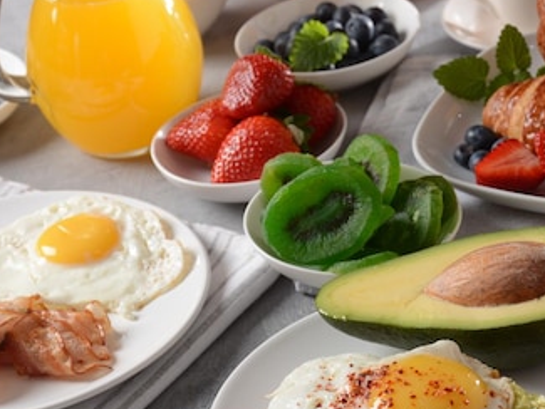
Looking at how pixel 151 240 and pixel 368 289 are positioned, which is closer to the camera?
pixel 368 289

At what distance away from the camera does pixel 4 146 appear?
239 centimetres

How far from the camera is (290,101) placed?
7.13ft

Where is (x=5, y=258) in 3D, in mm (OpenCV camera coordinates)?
(-407, 83, 1940)

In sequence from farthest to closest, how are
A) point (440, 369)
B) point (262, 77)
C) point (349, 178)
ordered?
point (262, 77)
point (349, 178)
point (440, 369)

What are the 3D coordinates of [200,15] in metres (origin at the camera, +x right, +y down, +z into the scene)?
(-0.15, -0.38, 2.56)

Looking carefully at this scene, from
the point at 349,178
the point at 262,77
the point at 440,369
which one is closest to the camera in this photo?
the point at 440,369

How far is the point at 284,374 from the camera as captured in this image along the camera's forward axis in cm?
154

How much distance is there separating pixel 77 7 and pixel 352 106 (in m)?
0.54

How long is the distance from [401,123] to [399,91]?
0.11m

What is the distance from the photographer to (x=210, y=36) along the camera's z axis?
2668mm

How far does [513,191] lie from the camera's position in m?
1.89

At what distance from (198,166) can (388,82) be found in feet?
1.39

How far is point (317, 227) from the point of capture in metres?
1.75

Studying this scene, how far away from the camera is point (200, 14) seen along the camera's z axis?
8.40 ft

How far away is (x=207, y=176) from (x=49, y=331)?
54cm

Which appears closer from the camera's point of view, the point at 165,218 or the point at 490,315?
the point at 490,315

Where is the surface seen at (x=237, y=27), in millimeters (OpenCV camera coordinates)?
(-74, -373, 2676)

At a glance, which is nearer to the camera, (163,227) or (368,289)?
(368,289)

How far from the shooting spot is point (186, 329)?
1711 mm

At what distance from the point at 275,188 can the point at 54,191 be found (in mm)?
434

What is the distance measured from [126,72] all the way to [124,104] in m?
0.06

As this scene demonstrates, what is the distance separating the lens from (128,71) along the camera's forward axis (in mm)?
2154
